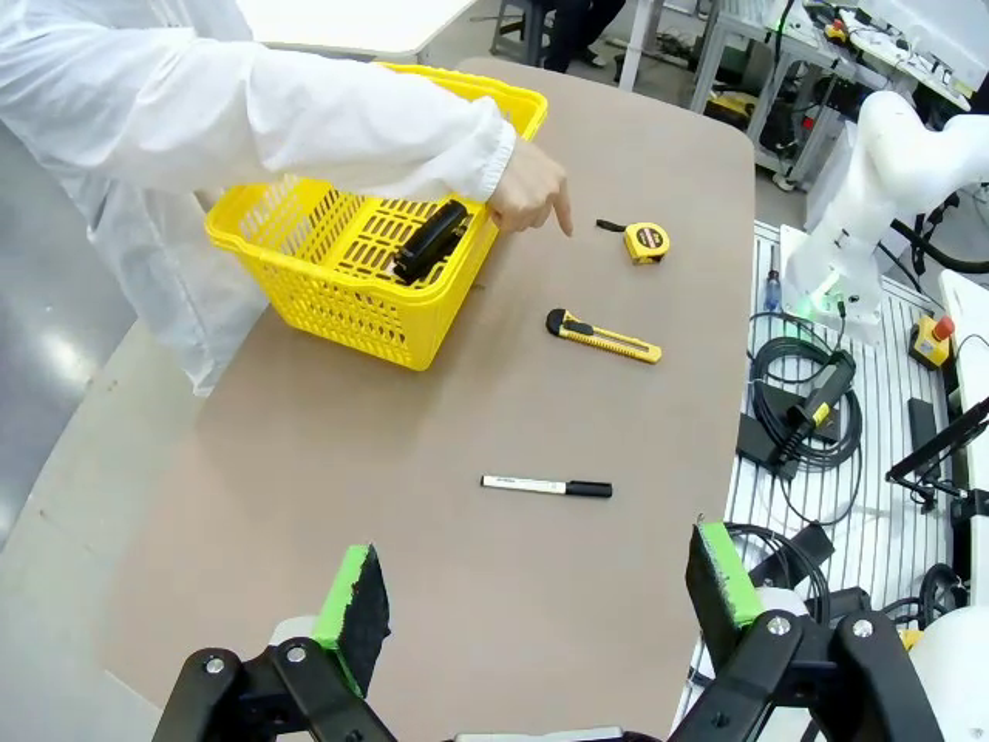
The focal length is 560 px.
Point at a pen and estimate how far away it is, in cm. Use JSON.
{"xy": [499, 483], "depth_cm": 56.9}
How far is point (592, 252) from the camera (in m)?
0.74
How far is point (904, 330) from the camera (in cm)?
90.9
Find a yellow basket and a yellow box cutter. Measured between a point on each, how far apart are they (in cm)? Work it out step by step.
Yellow basket: pixel (317, 246), depth ≈ 67.1 cm
Yellow box cutter: pixel (564, 325), depth ≈ 66.9 cm
Offset in the image plane ≈ 32.4 cm
Depth offset = 67.1 - 66.9 = 0.2 cm
Distance = √(offset in the image plane² + depth offset²) = √(32.4² + 0.2²) = 32.4 cm
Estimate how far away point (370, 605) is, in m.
0.14
